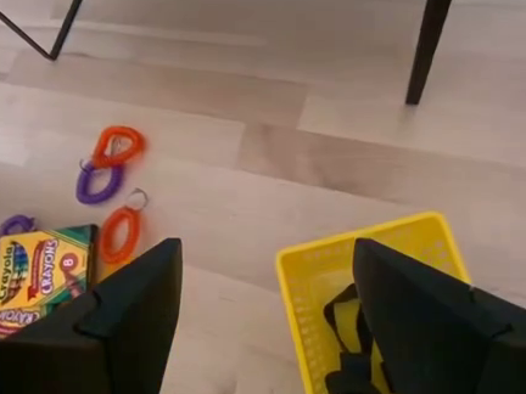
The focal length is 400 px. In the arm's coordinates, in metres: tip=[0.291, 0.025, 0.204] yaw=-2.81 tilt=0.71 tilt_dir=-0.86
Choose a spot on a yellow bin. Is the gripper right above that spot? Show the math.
Yellow bin: at (317, 302)
Going straight down, the gripper lands at: (334, 288)
Error right in the image ≈ -0.013 m
Error up in the image ≈ -0.010 m
Image right, in the arm's axes = (cos(yaw), sin(yaw)) = (cos(-2.81), sin(-2.81)) = (-0.946, -0.326)
Image up, in the arm's axes = (-sin(yaw), cos(yaw)) = (0.326, -0.946)
Move = error right × image right + error up × image up = -0.013 × (-0.946, -0.326) + (-0.010) × (0.326, -0.946) = (0.009, 0.014) m
New position = tip + move = (0.291, 0.025) + (0.009, 0.014) = (0.300, 0.039) m
Length of the move = √(0.009² + 0.014²) = 0.017 m
Lined up (within 0.02 m)? 0.017 < 0.02, so yes
